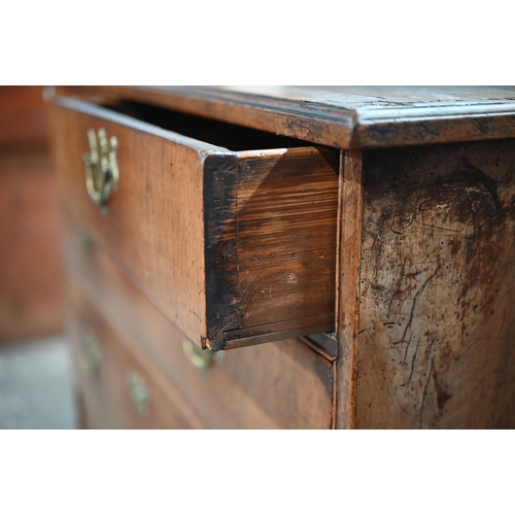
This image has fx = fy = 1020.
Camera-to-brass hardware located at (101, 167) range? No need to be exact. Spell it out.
Ninety-one centimetres.
